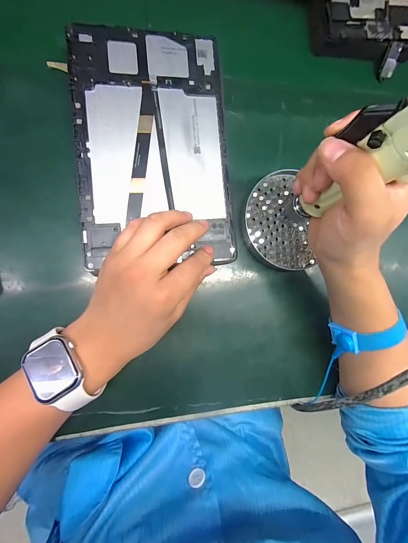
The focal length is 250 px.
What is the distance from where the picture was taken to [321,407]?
0.259 metres

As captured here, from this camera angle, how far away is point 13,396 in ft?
0.685

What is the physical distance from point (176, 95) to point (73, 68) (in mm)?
99

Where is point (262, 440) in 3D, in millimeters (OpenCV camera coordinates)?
(97, 281, 418)

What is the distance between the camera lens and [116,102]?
0.248m

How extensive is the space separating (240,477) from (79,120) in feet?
1.395

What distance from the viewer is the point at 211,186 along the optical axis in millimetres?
268

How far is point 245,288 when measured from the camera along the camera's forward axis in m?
0.297

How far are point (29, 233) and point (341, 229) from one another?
30.2 cm

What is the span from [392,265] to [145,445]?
38.8 centimetres

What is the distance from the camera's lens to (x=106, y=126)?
24.6 centimetres

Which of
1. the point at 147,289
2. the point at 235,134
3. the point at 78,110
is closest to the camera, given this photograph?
the point at 147,289

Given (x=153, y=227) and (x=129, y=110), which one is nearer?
(x=153, y=227)

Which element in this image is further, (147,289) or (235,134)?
(235,134)

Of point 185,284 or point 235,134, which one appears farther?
point 235,134

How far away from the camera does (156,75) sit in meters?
0.255

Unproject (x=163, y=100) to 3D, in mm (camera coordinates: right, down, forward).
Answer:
(-41, -175, 258)

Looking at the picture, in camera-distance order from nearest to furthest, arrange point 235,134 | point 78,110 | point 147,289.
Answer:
point 147,289 < point 78,110 < point 235,134

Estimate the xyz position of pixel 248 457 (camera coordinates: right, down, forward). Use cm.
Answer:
(5.7, 24.3, 32.9)

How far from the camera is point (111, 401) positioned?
10.36 inches

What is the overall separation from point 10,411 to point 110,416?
0.298ft

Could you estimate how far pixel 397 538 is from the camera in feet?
0.733

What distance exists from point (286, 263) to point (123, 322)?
19.1 centimetres
